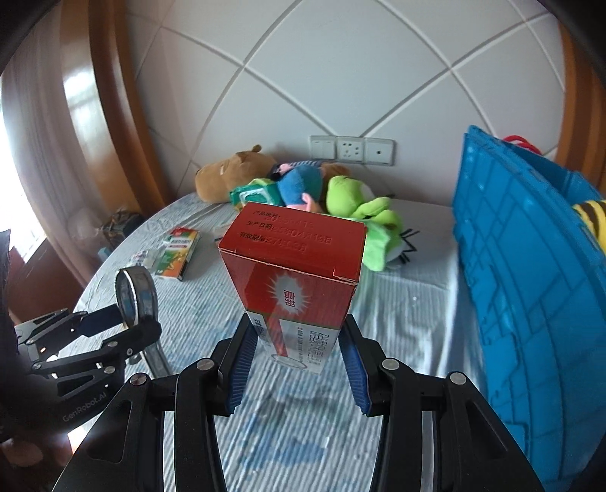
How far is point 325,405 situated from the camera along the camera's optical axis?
30.3cm

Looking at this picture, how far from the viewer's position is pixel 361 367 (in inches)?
2.91

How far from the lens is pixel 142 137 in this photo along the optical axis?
654mm

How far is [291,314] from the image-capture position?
0.281 feet

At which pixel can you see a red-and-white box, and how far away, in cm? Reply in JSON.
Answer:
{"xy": [299, 273], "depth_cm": 6.3}

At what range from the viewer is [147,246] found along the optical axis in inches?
25.06

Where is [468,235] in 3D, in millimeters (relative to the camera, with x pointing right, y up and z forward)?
(310, 42, 343)

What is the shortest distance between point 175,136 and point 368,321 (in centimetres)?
90.6

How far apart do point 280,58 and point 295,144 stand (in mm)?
290

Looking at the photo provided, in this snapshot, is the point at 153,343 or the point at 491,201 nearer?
the point at 153,343

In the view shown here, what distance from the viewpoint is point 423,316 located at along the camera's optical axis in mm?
389

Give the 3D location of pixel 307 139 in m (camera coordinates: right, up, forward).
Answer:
(0.028, 0.370, 0.657)

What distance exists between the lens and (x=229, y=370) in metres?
0.07

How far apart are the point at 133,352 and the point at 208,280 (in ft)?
1.32

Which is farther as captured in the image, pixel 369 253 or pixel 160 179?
pixel 160 179

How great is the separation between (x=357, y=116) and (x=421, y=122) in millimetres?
190

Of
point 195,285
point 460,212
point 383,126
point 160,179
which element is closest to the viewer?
point 460,212

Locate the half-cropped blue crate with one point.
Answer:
[530,284]

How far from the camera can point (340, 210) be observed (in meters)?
0.47
